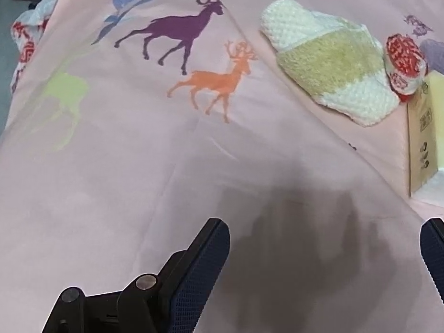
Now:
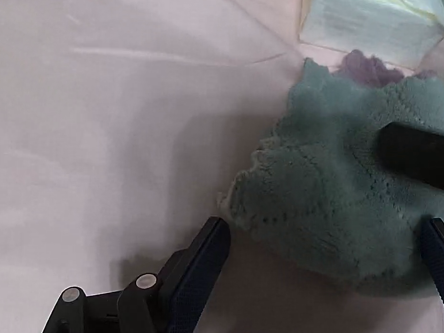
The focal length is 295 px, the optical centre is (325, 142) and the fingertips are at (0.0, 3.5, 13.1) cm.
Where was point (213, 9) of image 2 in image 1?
[346, 163]
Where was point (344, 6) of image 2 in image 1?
out of view
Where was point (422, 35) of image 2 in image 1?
out of view
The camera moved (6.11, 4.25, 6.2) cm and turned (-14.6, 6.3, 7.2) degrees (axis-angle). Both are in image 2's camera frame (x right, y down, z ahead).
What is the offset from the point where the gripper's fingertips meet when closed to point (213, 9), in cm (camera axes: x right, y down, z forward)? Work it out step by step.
In image 1: (346, 163)
Lens distortion: too large to triangulate
Estimated depth ≈ 15.5 cm
Right of the camera ≈ -6.7 cm
Down from the camera ≈ -8.0 cm
Offset = (right, down, depth) - fingertips = (-6.7, -8.0, 15.5) - (0.0, 3.5, 13.1) = (-6.7, -11.5, 2.4) cm
Between the fingers? no
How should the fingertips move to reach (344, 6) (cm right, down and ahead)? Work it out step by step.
In image 1: out of view, so can't triangulate
Estimated depth ≈ 15.4 cm
Right of the camera ≈ 1.1 cm
Down from the camera ≈ -7.7 cm
Offset = (right, down, depth) - fingertips = (1.1, -7.7, 15.4) - (0.0, 3.5, 13.1) = (1.1, -11.2, 2.3) cm
Between the fingers? no
